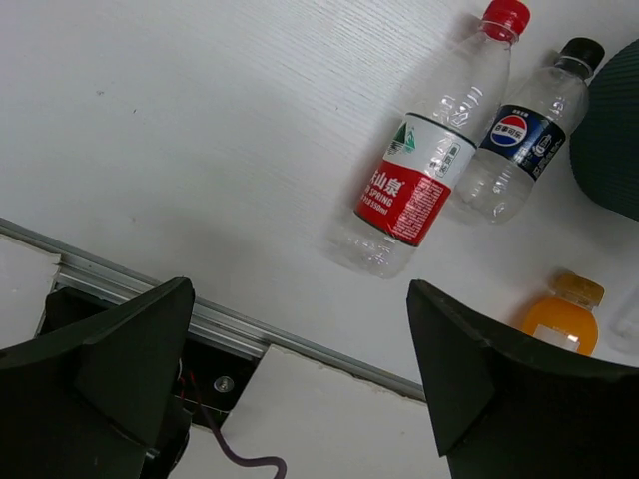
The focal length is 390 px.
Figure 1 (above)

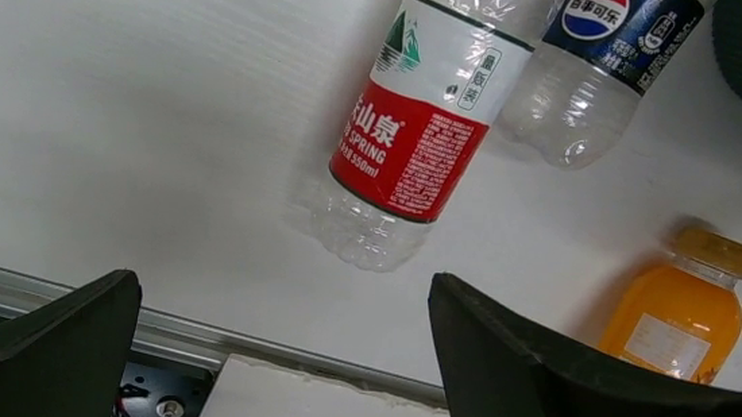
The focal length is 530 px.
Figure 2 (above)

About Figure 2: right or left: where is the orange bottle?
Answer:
right
